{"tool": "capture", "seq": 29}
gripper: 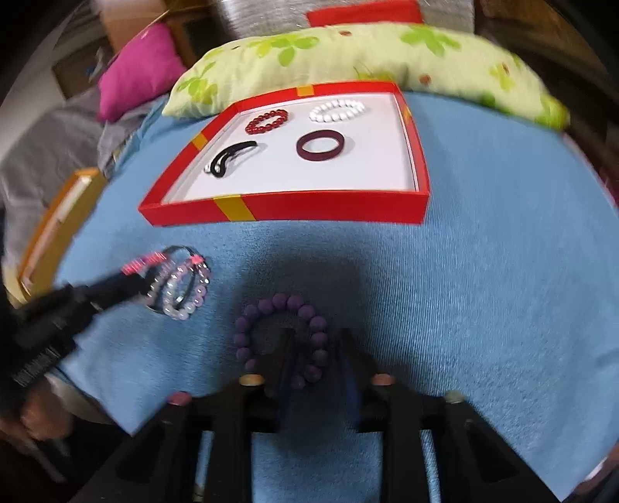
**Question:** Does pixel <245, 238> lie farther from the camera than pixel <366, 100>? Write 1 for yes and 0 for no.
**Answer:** 0

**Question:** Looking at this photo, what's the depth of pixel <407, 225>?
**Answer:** about 155 mm

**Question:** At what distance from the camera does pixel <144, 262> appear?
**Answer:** about 142 mm

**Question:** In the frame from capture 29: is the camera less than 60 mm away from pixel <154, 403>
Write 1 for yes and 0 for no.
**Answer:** 0

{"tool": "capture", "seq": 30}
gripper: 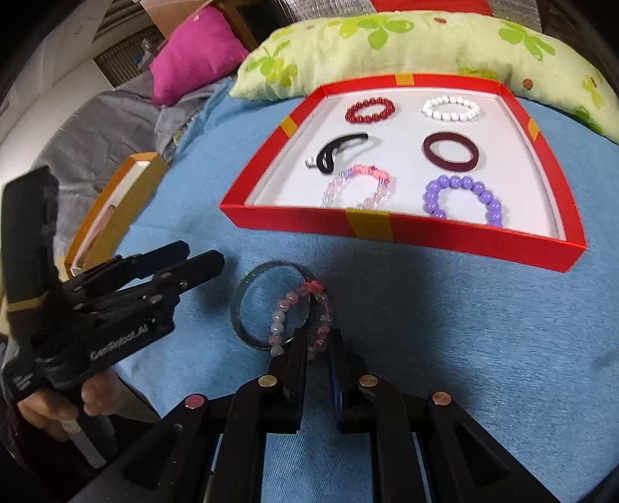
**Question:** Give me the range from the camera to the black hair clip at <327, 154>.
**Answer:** about 195 mm

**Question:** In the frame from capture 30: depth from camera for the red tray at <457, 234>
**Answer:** about 111 mm

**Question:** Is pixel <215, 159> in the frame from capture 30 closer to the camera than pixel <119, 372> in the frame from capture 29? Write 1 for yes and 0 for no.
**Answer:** 0

